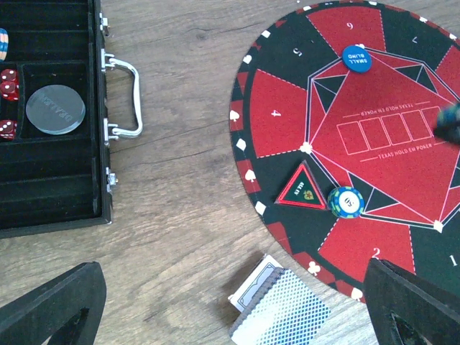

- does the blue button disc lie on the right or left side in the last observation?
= right
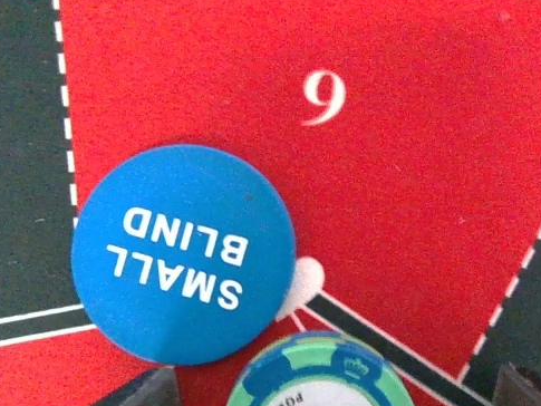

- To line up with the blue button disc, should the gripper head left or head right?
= left
